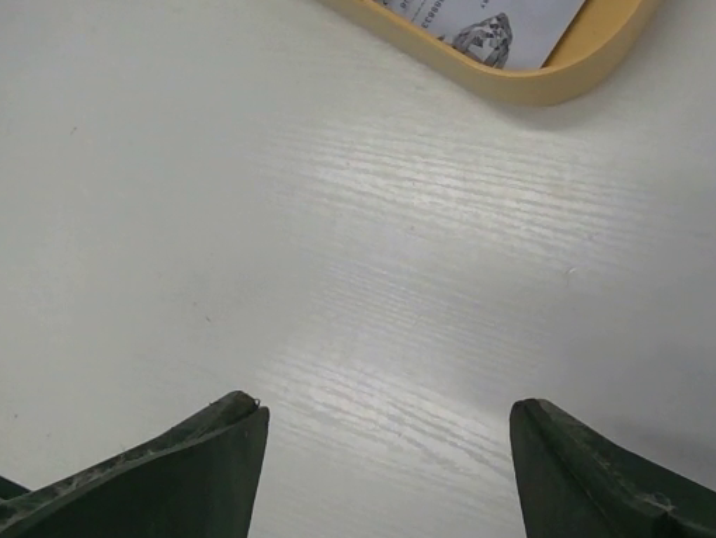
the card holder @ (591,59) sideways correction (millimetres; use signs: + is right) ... +66
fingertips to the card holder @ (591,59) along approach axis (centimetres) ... 11
